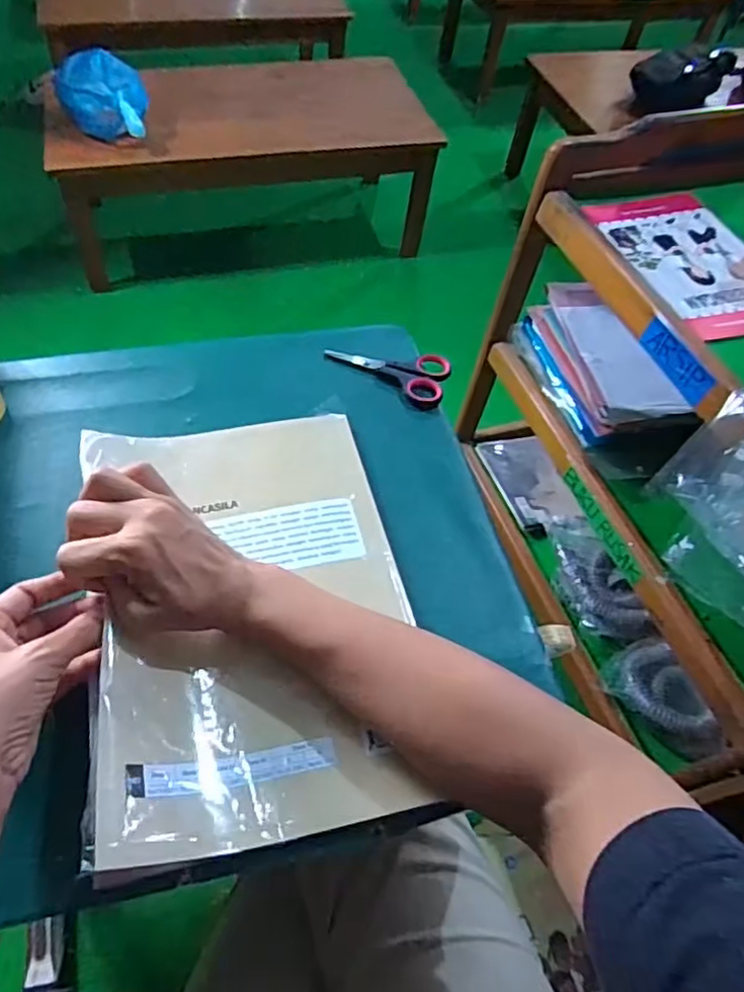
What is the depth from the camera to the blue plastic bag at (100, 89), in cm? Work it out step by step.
Opposite edges: (55, 95), (148, 95)
Physical span across the line of sight ~ 20.7 cm
Span in the image = 148 - 55 = 93 px
Focal length ~ 630 px
Distance from the camera = focal length * physical span / span in the image = 630 * 20.7 / 93 = 140.2 cm
